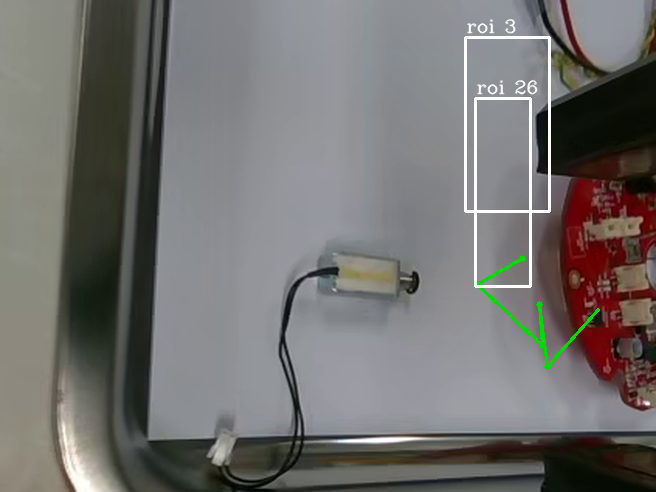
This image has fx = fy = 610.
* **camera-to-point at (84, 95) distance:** 13 centimetres
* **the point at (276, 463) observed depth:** 16 centimetres
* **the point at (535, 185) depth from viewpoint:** 21 centimetres
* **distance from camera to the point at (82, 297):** 12 centimetres
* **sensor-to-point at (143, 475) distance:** 13 centimetres
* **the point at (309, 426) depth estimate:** 17 centimetres
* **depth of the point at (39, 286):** 14 centimetres
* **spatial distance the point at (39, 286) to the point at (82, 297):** 3 centimetres
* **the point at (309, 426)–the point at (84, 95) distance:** 10 centimetres
